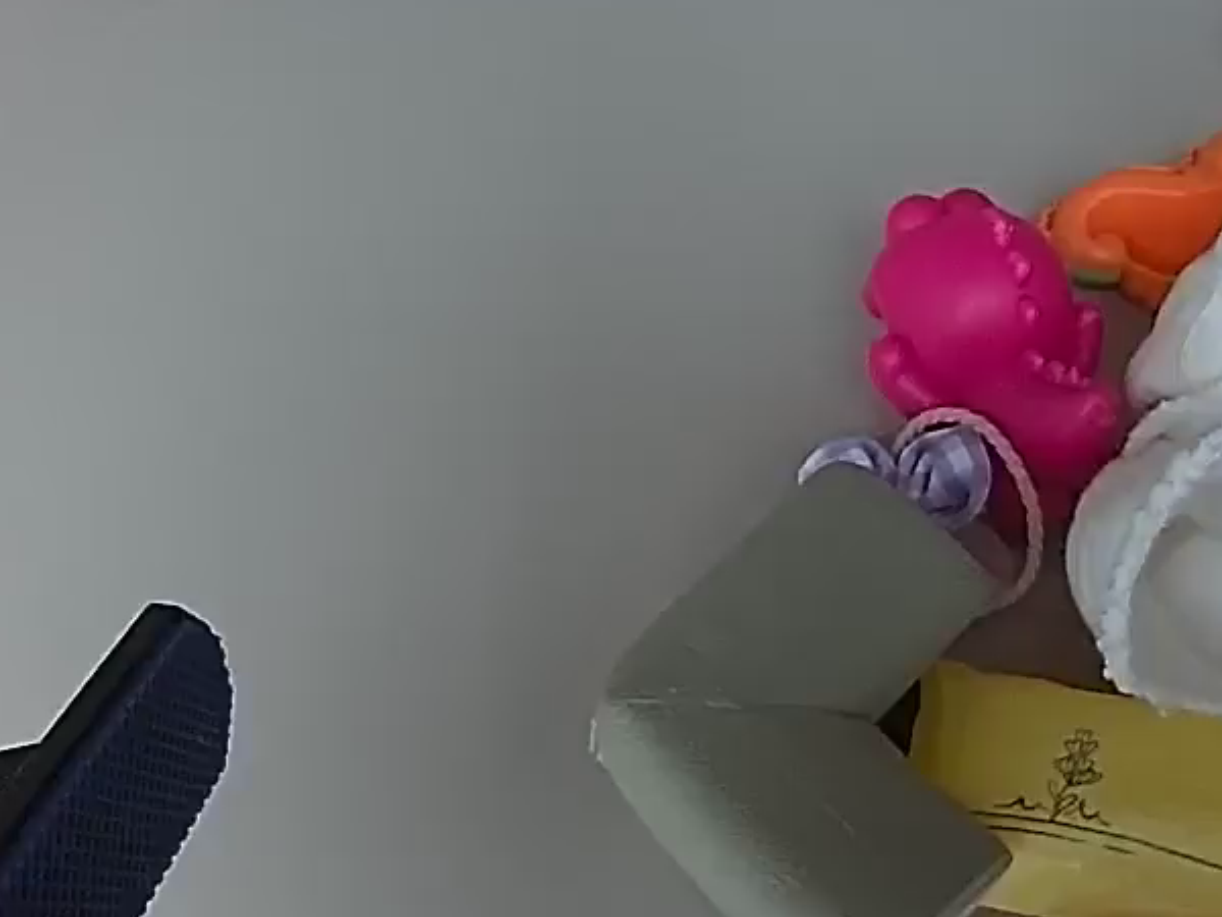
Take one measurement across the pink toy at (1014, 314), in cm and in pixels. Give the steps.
Physical size ≈ 3.3 cm
Endpoints: (952, 406), (1056, 253)
Size in the image = √((1056 - 952)² + (406 - 253)²) = 185 px
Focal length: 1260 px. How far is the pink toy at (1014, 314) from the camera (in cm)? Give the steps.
Depth = focal length × physical size / size in the image = 1260 × 3.3 / 185 = 22.5 cm
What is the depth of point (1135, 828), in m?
0.154
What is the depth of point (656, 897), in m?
0.173
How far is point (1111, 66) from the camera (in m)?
0.343
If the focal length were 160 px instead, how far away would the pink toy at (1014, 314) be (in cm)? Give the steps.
Depth = focal length × physical size / size in the image = 160 × 3.3 / 185 = 2.9 cm
